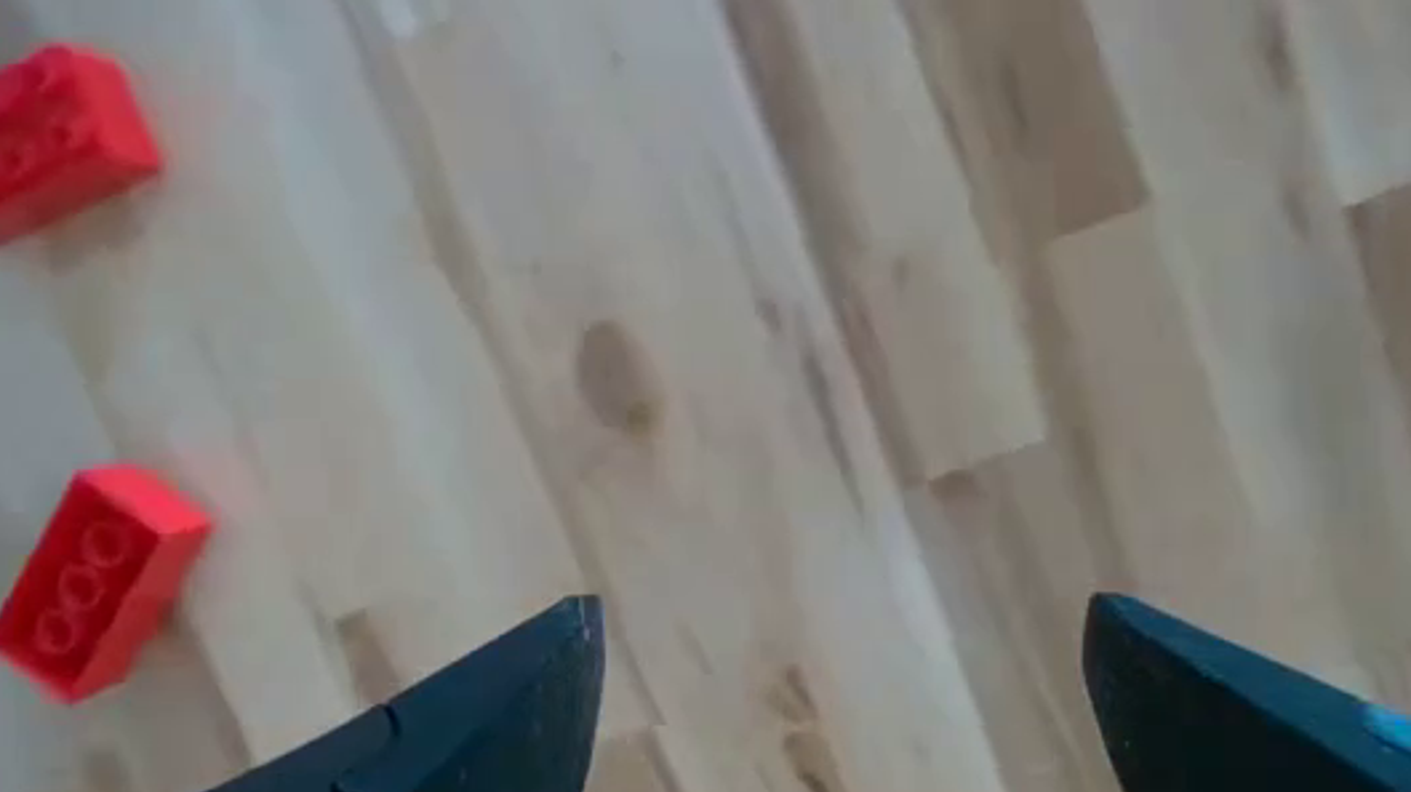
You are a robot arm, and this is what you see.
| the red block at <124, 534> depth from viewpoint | 9.6 inches. |
